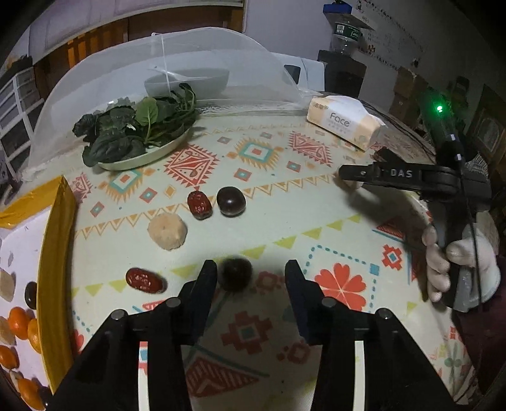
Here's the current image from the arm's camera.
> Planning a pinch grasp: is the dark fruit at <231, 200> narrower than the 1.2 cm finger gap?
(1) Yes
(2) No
(2) No
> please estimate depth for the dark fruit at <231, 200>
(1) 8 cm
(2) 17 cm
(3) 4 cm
(2) 17 cm
